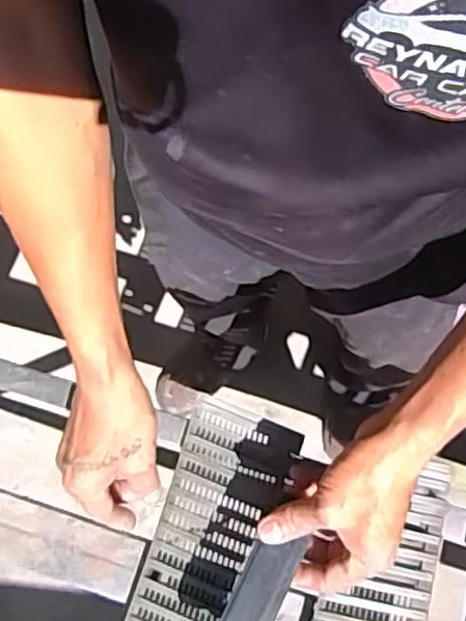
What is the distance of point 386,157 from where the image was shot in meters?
0.31

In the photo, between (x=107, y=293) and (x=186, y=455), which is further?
(x=186, y=455)

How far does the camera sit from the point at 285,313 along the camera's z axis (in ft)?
4.74

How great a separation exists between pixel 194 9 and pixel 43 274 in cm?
24.7

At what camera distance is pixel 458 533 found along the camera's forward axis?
0.57 metres

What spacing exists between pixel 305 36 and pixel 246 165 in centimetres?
10.4

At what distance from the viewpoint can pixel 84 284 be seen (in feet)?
1.54

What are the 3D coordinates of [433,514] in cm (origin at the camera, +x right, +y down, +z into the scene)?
(17.2, 17.3, 57.1)

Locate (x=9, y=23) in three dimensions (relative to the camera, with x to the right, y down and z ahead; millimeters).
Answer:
(-117, -153, 366)

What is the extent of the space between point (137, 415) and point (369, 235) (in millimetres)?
220

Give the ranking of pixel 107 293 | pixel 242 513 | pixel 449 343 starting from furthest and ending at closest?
pixel 242 513 → pixel 107 293 → pixel 449 343

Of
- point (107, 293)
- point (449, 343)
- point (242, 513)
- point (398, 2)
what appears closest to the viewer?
point (398, 2)

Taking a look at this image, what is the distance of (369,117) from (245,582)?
0.34 m

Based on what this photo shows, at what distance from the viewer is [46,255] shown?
45.8 cm

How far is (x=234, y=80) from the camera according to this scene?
0.991 feet

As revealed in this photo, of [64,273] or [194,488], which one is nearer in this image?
[64,273]

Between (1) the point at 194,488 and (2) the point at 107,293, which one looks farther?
(1) the point at 194,488

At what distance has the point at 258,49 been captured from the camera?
0.28 m

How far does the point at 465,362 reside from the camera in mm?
416

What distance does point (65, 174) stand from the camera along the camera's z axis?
43.3 centimetres

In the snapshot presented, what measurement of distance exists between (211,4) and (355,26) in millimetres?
57

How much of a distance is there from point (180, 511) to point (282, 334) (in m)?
0.86

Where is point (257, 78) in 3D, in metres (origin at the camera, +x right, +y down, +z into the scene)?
(0.012, -0.103, 0.297)
